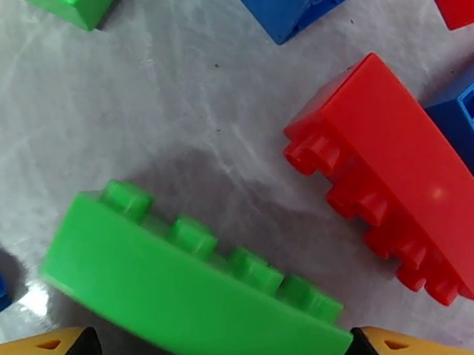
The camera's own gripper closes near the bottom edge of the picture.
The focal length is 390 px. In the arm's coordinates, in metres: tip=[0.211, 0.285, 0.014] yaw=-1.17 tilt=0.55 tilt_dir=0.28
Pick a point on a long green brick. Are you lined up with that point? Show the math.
Long green brick: pixel (196, 298)
Where the gripper would land: (227, 350)
Gap right in the image ~ -0.008 m
Gap up in the image ~ 0.021 m
Image right, in the arm's axes = (cos(yaw), sin(yaw)) = (cos(-1.17), sin(-1.17)) = (0.390, -0.921)
Image up, in the arm's axes = (-sin(yaw), cos(yaw)) = (0.921, 0.390)
Move = gap right * image right + gap up * image up = -0.008 * (0.390, -0.921) + 0.021 * (0.921, 0.390) = (0.016, 0.016) m
New position = tip + move = (0.211, 0.285) + (0.016, 0.016) = (0.227, 0.301) m
Distance to move = sqrt(0.016**2 + 0.016**2) = 0.023 m
Lined up (within 0.02 m)? 0.023 >= 0.02, so no
